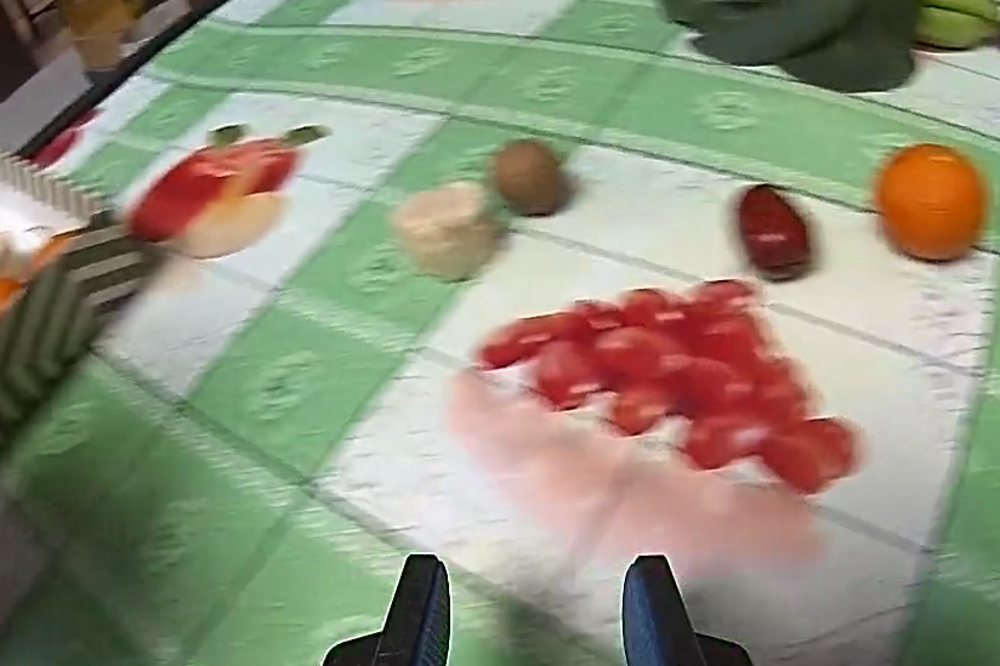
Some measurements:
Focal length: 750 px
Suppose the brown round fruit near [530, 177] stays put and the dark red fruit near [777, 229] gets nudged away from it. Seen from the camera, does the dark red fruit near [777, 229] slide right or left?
right
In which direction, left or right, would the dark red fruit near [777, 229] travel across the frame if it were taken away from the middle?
right
